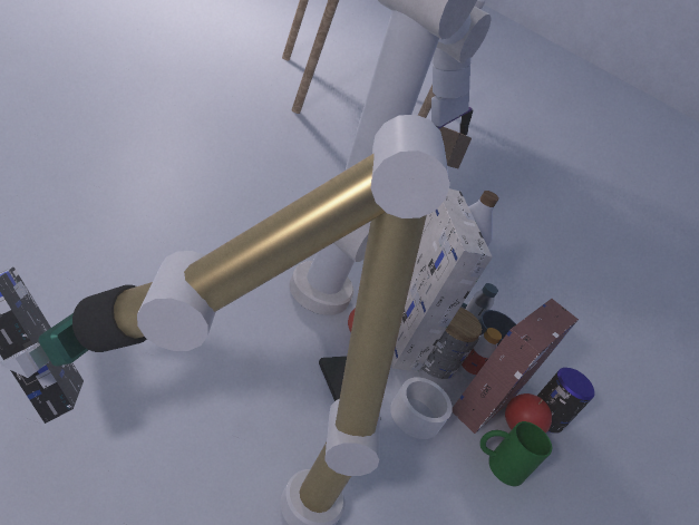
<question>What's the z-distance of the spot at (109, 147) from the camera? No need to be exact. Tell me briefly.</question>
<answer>Approximately 1374 mm.</answer>
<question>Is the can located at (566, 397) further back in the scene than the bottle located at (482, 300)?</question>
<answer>No</answer>
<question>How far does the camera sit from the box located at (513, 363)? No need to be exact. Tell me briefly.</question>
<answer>Looks like 1024 mm.</answer>
